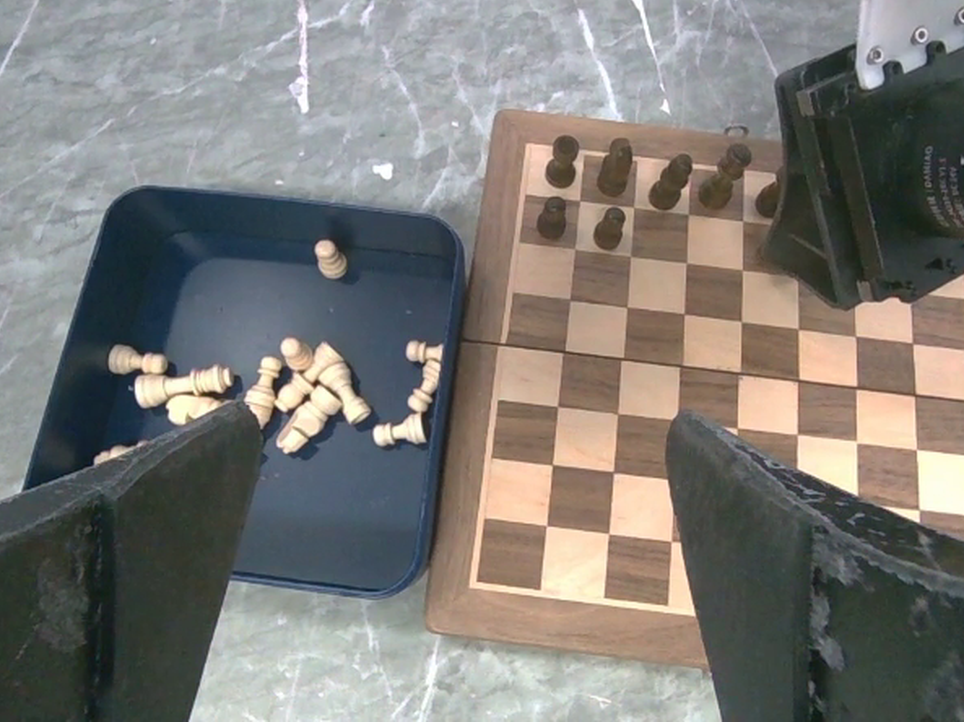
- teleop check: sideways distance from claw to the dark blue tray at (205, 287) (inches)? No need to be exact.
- Left by 6 in.
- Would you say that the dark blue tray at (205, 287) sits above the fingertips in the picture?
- Yes.
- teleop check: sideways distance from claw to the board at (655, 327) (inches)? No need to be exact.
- Right by 4 in.
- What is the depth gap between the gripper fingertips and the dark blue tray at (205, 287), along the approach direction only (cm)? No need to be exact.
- 19 cm.
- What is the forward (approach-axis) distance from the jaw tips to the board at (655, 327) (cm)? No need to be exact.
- 16 cm.
